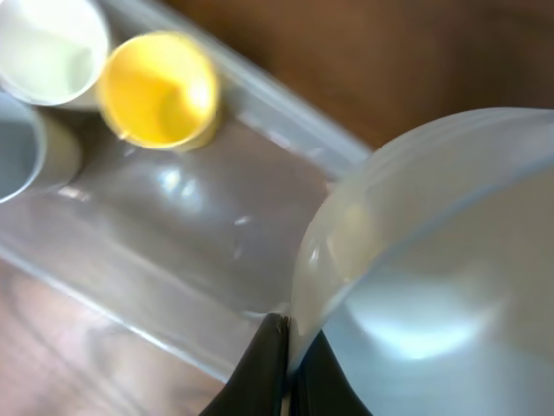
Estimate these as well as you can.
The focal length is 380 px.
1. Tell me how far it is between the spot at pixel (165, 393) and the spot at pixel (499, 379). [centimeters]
About 31.5 cm, straight-line.
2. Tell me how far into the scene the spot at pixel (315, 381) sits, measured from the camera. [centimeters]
Around 6.3 cm.
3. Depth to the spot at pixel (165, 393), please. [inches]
The spot at pixel (165, 393) sits about 14.0 in away.
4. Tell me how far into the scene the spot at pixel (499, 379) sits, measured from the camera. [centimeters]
12.6 cm.
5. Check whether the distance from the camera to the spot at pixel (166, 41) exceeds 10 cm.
Yes.
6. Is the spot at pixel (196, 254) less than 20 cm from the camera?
No.
